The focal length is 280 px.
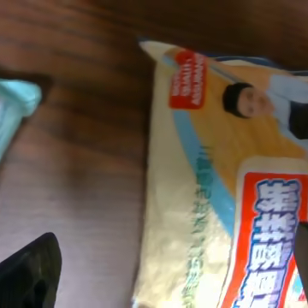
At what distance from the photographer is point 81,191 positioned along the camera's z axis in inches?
6.26

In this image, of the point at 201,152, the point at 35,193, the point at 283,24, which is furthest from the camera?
the point at 283,24

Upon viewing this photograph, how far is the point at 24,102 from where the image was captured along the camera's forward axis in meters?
0.141

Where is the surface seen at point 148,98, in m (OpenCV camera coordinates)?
(-0.003, -0.033, 0.165)

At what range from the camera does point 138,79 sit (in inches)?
6.44

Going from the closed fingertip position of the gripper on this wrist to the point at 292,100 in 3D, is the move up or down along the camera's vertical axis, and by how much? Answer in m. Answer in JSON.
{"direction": "up", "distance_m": 0.062}

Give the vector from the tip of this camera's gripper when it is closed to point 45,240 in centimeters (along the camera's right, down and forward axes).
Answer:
(-3.9, -0.7, -0.5)

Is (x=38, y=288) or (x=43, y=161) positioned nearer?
(x=38, y=288)

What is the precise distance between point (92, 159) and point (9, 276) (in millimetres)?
93

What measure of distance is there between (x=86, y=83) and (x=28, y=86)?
0.030 meters

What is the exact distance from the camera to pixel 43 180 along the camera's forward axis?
155 mm

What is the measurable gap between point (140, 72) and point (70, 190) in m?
0.079

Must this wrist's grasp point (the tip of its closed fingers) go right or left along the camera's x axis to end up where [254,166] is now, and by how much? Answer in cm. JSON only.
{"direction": "right", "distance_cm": 4.3}

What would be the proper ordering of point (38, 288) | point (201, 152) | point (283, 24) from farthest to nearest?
point (283, 24) → point (201, 152) → point (38, 288)

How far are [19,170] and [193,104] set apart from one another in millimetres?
99

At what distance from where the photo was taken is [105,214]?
0.533ft

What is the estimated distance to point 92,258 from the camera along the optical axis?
0.162 meters

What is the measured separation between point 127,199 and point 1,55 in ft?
0.336

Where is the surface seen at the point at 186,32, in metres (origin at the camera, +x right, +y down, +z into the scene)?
(0.020, -0.075, 0.169)

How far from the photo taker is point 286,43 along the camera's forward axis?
18.4 cm

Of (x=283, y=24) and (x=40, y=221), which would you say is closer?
(x=40, y=221)

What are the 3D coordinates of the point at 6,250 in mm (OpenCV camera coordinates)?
(-79, 52, 152)

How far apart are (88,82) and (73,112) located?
0.019 m

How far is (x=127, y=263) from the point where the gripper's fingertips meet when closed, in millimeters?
81

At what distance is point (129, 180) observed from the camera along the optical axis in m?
0.165

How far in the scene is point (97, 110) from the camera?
0.159 meters
